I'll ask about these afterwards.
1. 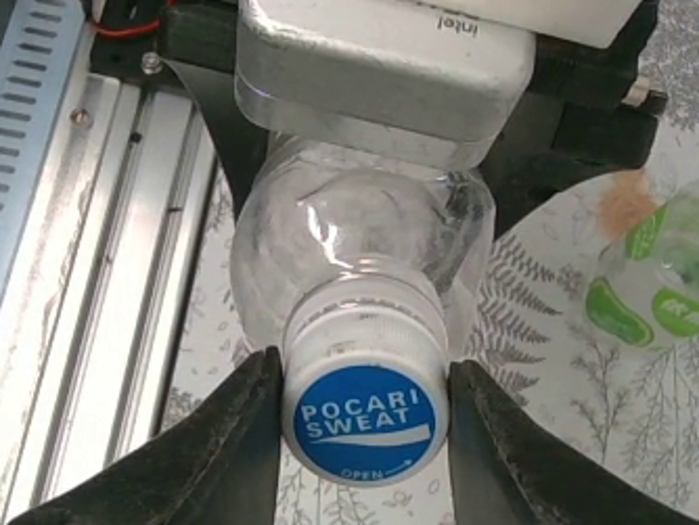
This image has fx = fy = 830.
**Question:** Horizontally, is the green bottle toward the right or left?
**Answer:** Right

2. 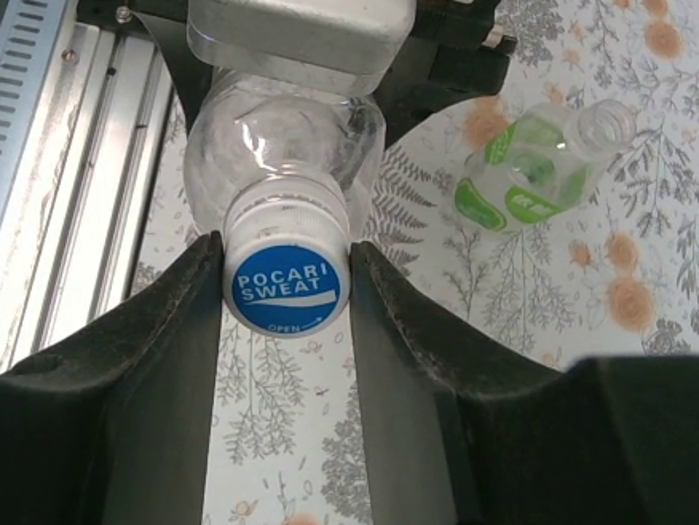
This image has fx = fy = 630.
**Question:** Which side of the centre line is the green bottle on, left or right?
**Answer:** Right

